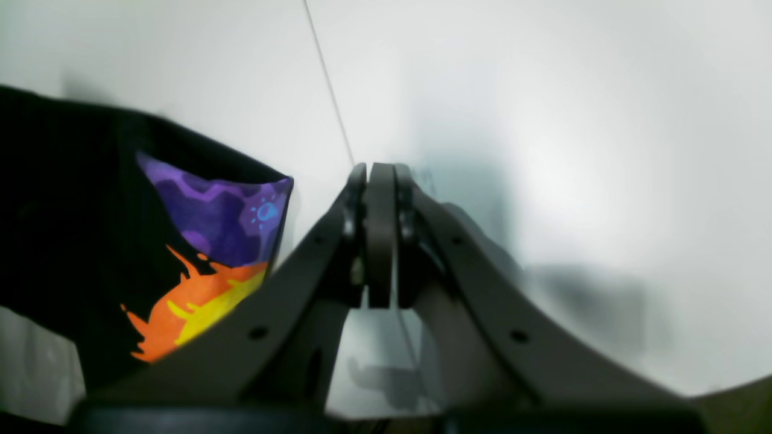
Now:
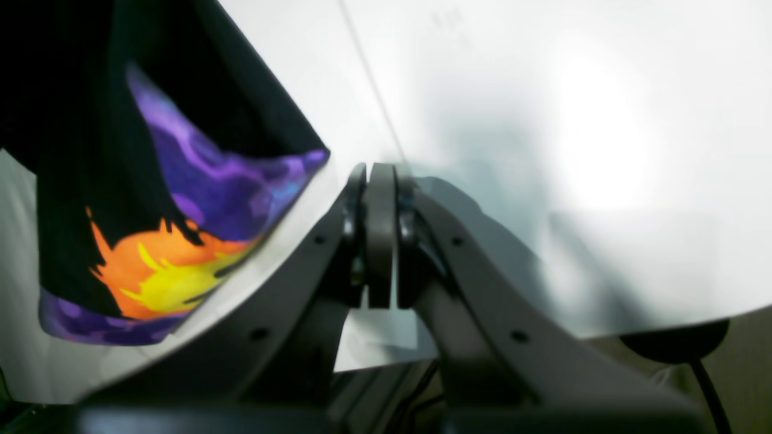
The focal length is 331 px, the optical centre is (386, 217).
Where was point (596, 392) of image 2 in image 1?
on the gripper
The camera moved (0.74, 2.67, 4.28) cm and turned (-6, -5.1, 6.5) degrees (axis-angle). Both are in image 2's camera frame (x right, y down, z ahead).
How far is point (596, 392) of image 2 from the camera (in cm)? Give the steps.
Same point in image 1: it moves with the camera, so can't triangulate
Depth ≈ 4.7 cm
